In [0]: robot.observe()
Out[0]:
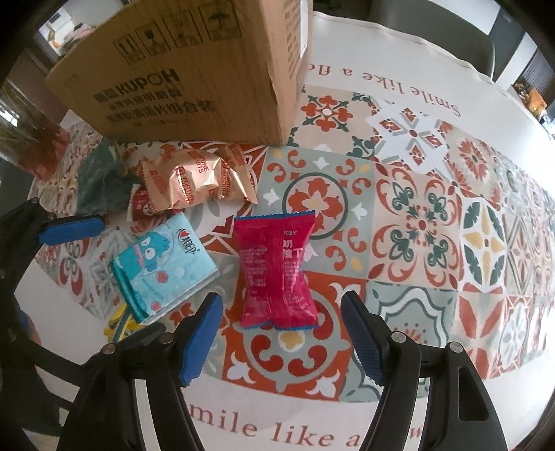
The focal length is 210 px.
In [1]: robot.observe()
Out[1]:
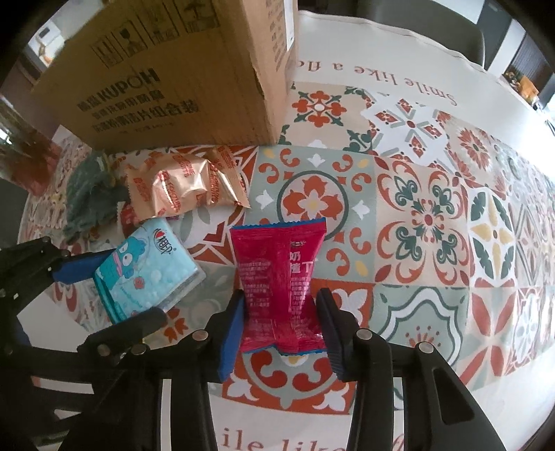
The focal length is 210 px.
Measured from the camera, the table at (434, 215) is fourteen centimetres away.
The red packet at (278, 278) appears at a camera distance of ten centimetres.
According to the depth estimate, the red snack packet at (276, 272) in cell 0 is thirteen centimetres from the camera.
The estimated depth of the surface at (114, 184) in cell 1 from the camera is sixteen centimetres.
